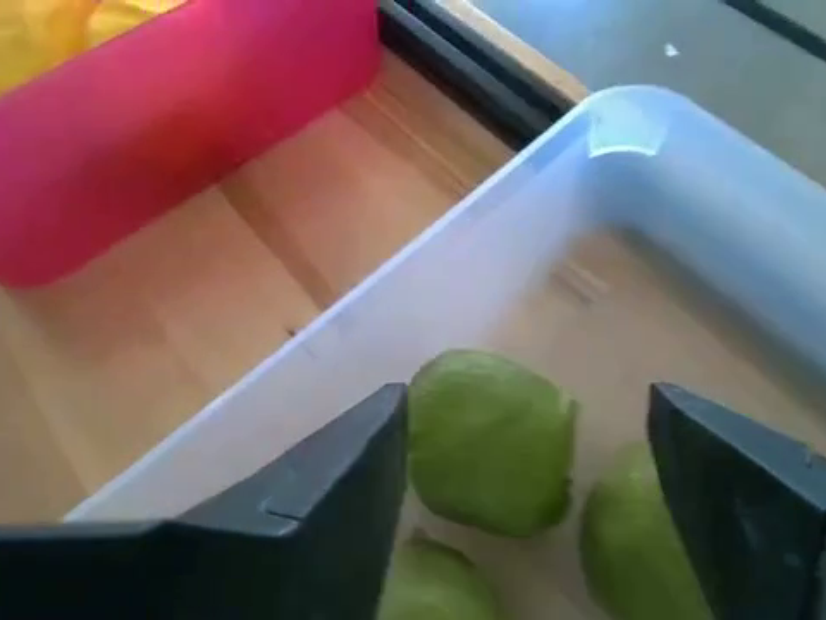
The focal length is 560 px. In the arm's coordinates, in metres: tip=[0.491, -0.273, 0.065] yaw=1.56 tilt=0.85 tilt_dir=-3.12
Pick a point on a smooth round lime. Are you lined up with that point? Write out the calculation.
Smooth round lime: at (489, 412)
Where the gripper would land, going straight down: (537, 436)
Gap right in the picture ≈ -0.011 m
Gap up in the picture ≈ 0.005 m
Picture right, in the arm's axes = (cos(yaw), sin(yaw)) = (cos(1.56), sin(1.56)) = (0.011, 1.000)
Picture up, in the arm's axes = (-sin(yaw), cos(yaw)) = (-1.000, 0.011)
Move = gap right × picture right + gap up × picture up = -0.011 × (0.011, 1.000) + 0.005 × (-1.000, 0.011) = (-0.005, -0.011) m
Target = tip + move = (0.491, -0.273) + (-0.005, -0.011) = (0.486, -0.284) m
Distance to move = √((-0.005)² + (-0.011)²) = 0.012 m
Lined up (within 0.02 m)? 0.012 < 0.02, so yes
